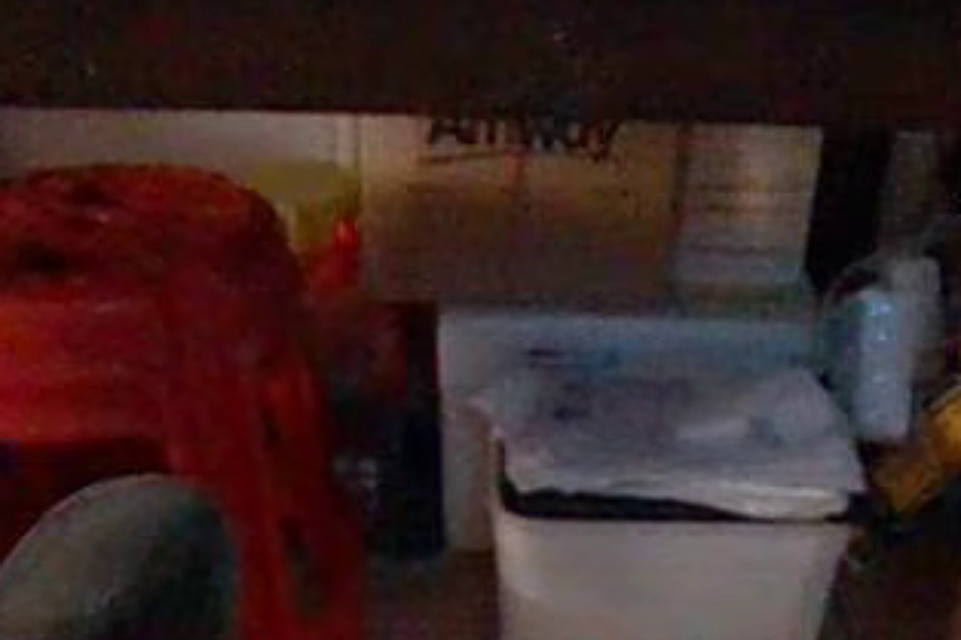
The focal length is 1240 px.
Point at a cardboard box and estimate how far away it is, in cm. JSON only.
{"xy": [488, 209], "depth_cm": 116.0}
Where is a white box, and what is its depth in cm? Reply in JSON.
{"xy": [619, 592], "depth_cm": 110.2}
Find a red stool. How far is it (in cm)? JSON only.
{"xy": [96, 335], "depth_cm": 83.7}
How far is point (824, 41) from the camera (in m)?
0.652
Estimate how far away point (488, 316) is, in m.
1.183
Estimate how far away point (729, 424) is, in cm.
109.0
